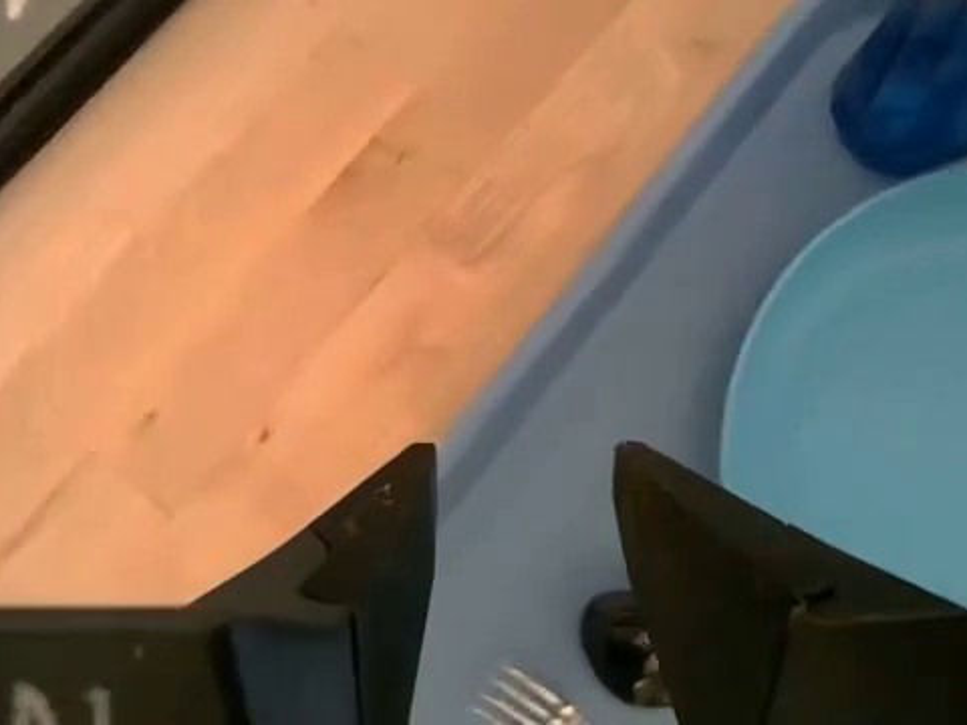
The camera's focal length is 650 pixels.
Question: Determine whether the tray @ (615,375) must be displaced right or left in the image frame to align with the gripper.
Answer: left

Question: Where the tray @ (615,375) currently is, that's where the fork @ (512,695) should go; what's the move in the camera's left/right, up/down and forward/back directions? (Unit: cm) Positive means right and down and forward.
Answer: (4.5, -13.0, 1.6)

